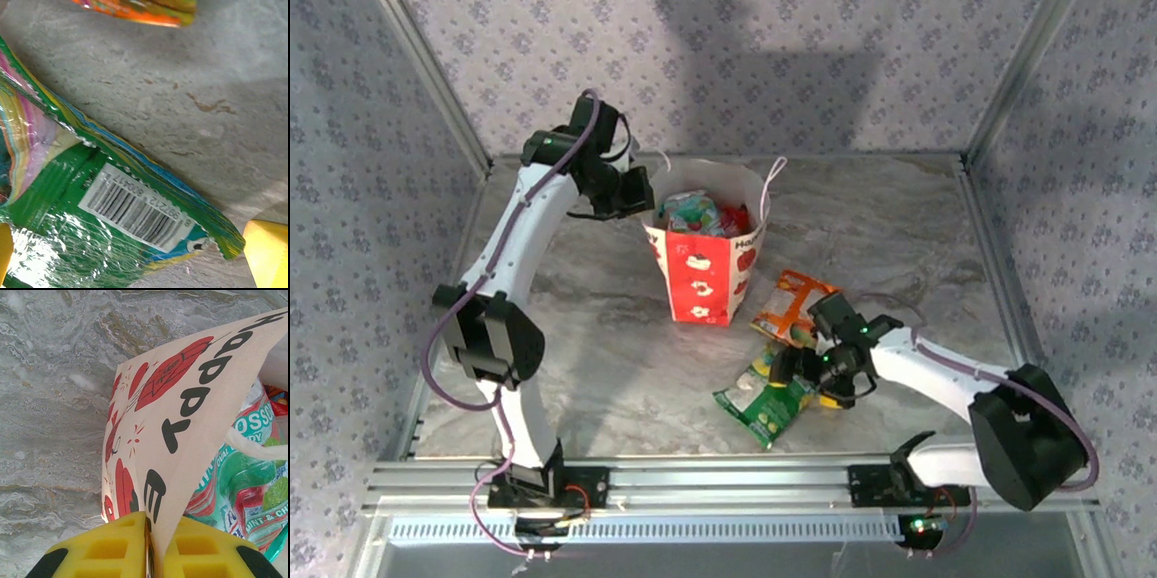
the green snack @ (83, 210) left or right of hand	left
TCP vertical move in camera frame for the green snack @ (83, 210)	up
